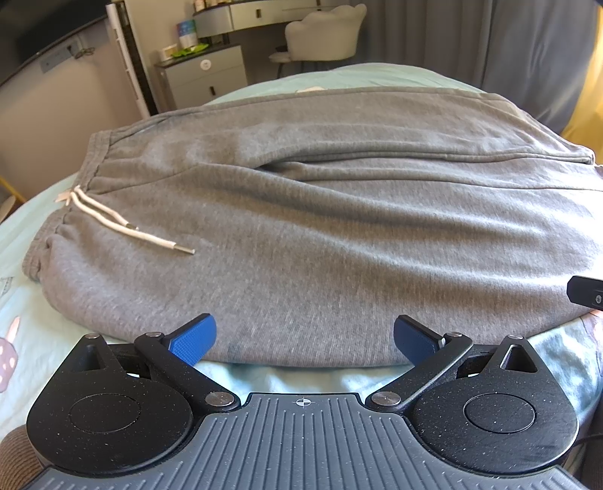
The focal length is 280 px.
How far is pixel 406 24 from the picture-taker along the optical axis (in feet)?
3.470

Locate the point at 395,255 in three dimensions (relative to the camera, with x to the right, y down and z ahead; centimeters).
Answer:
(7.7, 0.3, 22.7)

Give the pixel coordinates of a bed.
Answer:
[22, 308]

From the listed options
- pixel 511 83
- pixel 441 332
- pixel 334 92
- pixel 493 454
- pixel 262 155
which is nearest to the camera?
pixel 493 454

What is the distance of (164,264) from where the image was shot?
0.244 meters

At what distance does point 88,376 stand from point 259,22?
61.76 inches

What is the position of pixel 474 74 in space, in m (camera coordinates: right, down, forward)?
(0.778, -0.800, 0.928)

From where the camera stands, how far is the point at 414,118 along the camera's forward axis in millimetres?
395

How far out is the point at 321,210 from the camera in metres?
0.267

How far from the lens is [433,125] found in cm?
37.8

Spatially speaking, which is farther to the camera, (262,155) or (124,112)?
(124,112)

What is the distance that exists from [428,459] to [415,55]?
165.2cm

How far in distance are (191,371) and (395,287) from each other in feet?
0.566

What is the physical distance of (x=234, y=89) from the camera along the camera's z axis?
1252 mm

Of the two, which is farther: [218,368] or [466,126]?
[466,126]

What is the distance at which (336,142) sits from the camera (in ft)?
1.033

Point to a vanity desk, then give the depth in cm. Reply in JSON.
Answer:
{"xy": [241, 14], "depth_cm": 100.2}

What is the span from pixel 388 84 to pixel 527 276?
0.467 metres

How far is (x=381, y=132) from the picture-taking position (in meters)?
0.334
